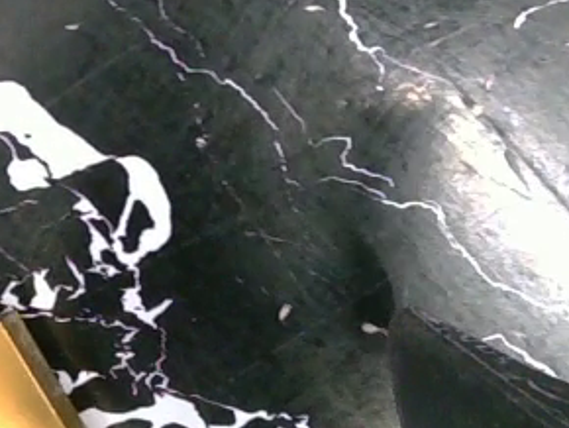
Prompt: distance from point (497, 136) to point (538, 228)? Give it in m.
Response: 0.020 metres

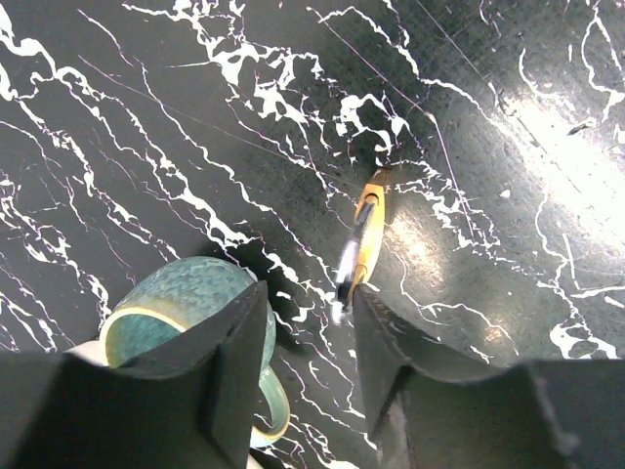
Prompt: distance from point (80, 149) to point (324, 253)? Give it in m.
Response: 0.217 metres

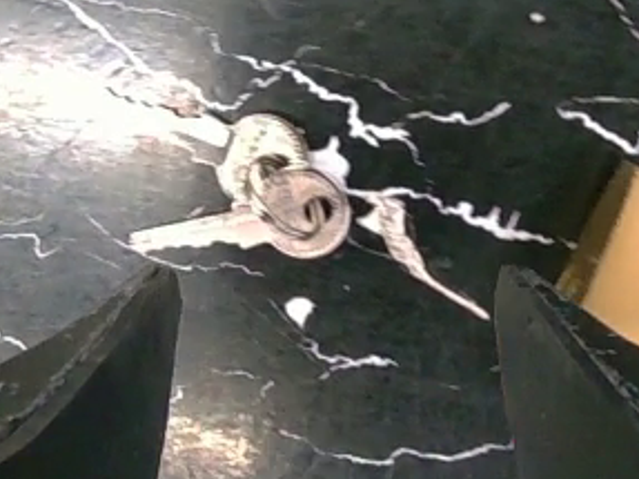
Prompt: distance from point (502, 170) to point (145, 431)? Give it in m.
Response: 0.088 metres

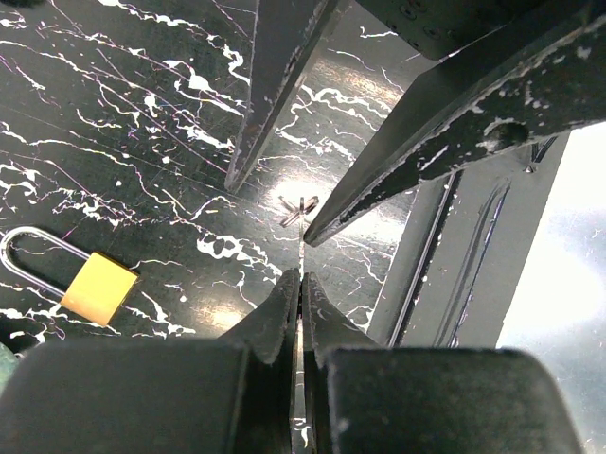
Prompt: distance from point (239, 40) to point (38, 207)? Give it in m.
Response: 0.245 metres

